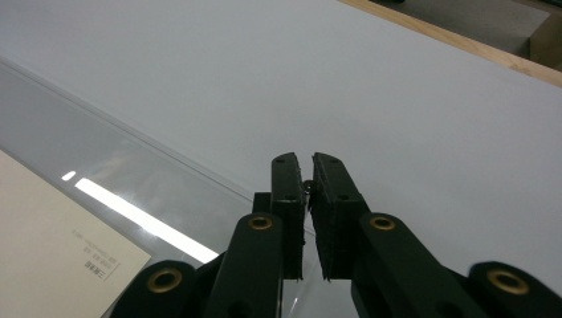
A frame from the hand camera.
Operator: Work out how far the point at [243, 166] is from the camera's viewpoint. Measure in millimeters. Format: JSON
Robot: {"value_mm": 176}
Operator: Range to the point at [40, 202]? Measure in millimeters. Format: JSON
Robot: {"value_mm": 151}
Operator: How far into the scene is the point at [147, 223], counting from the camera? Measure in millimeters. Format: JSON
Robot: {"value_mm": 150}
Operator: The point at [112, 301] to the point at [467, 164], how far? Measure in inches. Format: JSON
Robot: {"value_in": 8.8}
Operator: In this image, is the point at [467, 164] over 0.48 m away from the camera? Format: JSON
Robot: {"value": false}
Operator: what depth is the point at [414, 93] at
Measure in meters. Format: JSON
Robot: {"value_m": 0.231}
